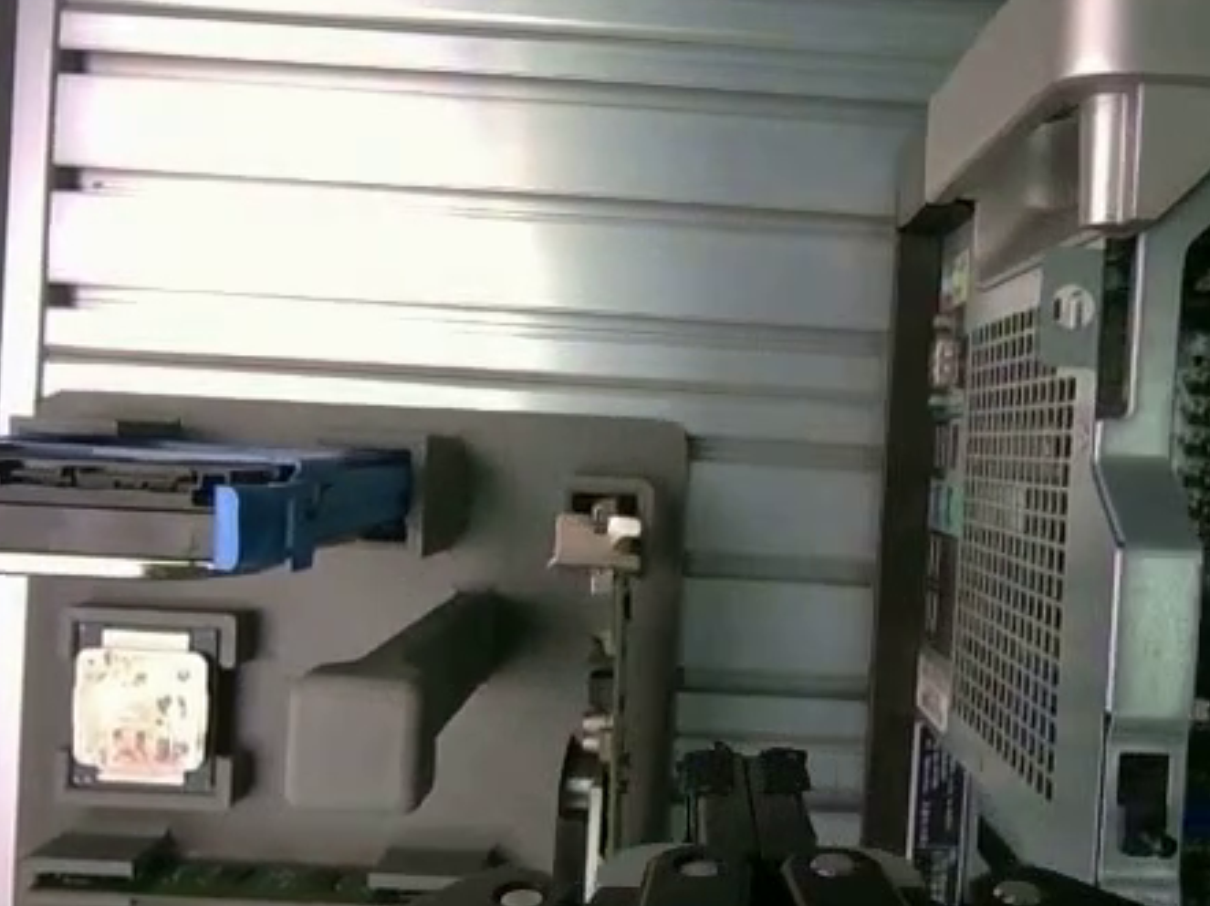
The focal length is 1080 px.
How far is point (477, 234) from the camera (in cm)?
36.7
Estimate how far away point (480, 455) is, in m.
0.364
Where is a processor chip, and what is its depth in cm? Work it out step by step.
Location: (143, 702)
Opposite edges: (72, 717), (209, 717)
Size in the image = 209 − 72 = 137 px
True size ≈ 4.5 cm
Depth = focal length × true size / size in the image = 1080 × 4.5 / 137 = 35.5 cm
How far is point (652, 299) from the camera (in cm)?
36.9
